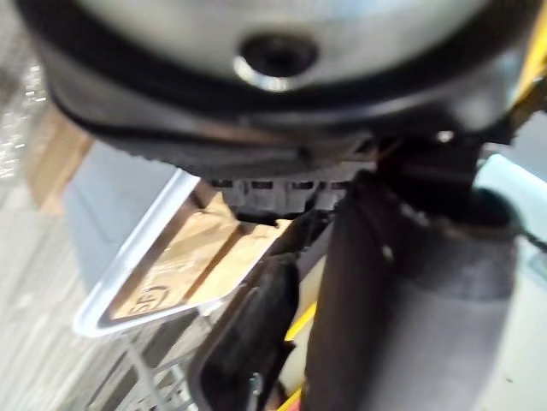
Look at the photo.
Looking at this photo, what's the depth of the surface at (408, 77)?
a: 4.5 centimetres b: 7.0 centimetres
a: 4.5 centimetres
Which is nearer to the camera, would you say: the surface at (200, 359) or the surface at (35, 123)?
a: the surface at (35, 123) b: the surface at (200, 359)
b: the surface at (200, 359)
How much further from the lens than the surface at (358, 220) is the surface at (270, 333) in cm?
2.1 centimetres
depth of the surface at (232, 178)
a: 31.8 centimetres b: 66.4 centimetres c: 7.3 centimetres d: 15.2 centimetres
c: 7.3 centimetres
how about the surface at (441, 135), is it farther than 2.6 centimetres from the camera
a: No b: Yes
b: Yes
